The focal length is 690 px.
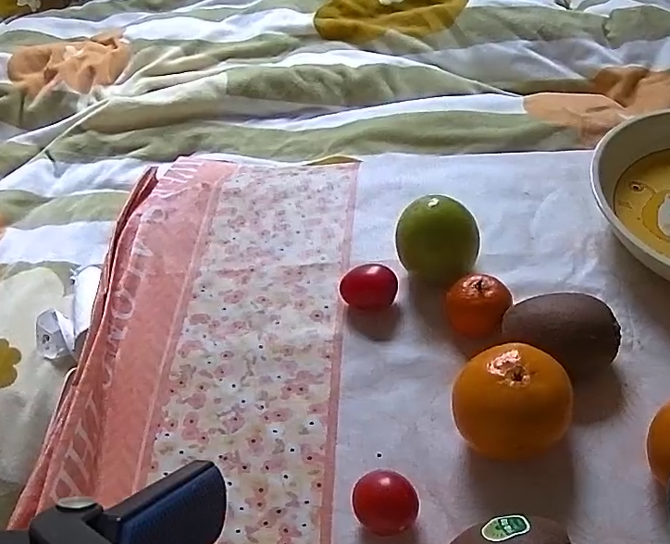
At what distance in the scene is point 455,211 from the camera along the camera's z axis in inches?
16.41

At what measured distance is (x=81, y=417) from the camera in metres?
0.367

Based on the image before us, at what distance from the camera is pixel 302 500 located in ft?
1.139

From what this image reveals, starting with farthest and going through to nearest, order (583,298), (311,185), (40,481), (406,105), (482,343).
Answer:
(406,105) > (311,185) > (482,343) > (583,298) > (40,481)

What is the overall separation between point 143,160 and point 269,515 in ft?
2.345

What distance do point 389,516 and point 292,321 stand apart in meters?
0.157

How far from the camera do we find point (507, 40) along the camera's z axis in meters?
0.939

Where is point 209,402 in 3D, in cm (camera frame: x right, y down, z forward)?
(-7.5, 7.6, 40.0)

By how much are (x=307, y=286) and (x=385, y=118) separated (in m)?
0.479

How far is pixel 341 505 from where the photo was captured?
34.2cm

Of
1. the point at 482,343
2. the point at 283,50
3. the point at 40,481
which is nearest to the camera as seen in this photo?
the point at 40,481

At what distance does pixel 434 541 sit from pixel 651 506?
112 mm

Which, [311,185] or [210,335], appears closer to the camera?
[210,335]

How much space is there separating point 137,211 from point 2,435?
1.035 feet

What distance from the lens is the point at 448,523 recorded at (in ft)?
1.064

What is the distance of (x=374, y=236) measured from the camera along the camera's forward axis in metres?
0.480

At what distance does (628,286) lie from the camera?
41.1 centimetres

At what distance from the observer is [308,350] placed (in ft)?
1.370

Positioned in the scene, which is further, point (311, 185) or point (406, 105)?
point (406, 105)

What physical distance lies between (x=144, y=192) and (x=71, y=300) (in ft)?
0.902

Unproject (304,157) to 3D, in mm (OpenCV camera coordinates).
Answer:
(-41, -148, 892)

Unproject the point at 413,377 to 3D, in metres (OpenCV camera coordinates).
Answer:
(0.044, 0.060, 0.391)

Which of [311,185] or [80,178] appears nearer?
[311,185]
